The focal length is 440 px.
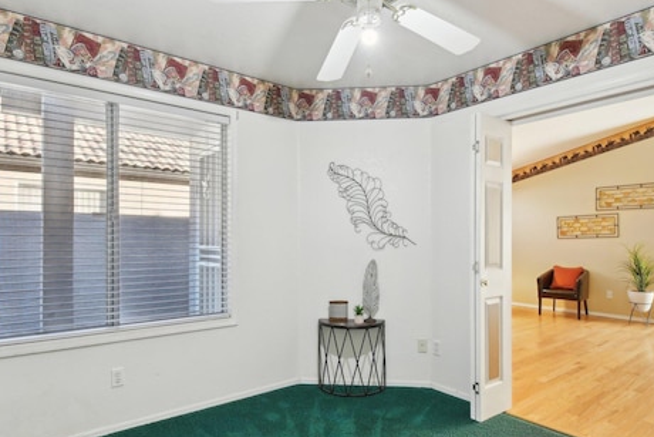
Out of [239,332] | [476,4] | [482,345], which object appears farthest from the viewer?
[239,332]

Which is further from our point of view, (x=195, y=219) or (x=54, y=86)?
(x=195, y=219)

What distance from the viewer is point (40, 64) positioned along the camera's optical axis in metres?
2.71

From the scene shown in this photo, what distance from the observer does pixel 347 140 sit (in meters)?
3.74

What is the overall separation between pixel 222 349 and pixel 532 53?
3.03 m

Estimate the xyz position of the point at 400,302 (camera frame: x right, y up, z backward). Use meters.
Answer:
(0.62, -0.71, -3.62)

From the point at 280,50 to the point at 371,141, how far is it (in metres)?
1.07

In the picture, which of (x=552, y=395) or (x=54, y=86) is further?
(x=552, y=395)

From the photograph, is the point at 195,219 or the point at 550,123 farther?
the point at 550,123

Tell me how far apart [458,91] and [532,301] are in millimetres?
5876

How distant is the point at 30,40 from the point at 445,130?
2801mm

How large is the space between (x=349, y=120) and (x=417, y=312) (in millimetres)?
1715

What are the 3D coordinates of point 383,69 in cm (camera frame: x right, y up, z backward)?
(42, 110, -329)

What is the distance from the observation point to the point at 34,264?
8.77 feet

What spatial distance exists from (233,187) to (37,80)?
52.3 inches

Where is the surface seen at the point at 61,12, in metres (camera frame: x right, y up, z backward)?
(-1.47, 1.14, -2.62)

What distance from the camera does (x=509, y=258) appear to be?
3.16 metres

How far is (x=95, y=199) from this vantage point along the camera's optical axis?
2.90 metres

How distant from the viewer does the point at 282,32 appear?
2786 mm

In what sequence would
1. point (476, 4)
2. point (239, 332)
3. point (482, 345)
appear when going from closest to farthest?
point (476, 4) → point (482, 345) → point (239, 332)

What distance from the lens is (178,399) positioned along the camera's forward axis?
3078mm

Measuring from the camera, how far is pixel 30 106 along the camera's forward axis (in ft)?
8.93

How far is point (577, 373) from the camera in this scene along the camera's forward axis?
12.7ft
